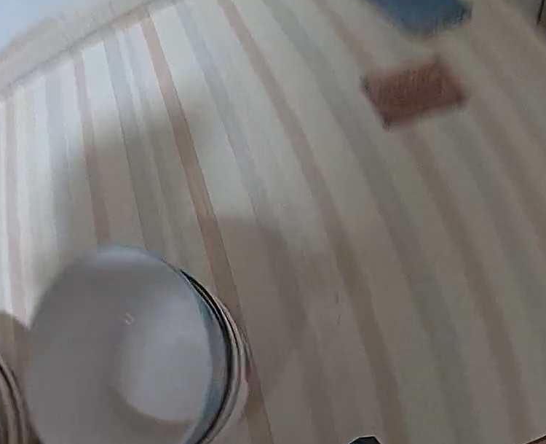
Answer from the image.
Input: Which has the larger depth value, the point at (354, 333) or the point at (368, 12)?
Output: point at (368, 12)
Input: What's the depth of the point at (153, 402) in this frame? Give it in millimeters. Number only.
Output: 264
Input: depth of the point at (319, 308)
Give it in millimeters. Number only.
Output: 280
Input: Distance, the point at (509, 297) to the point at (153, 402)? Give it in millimeters. Number only.
Output: 240
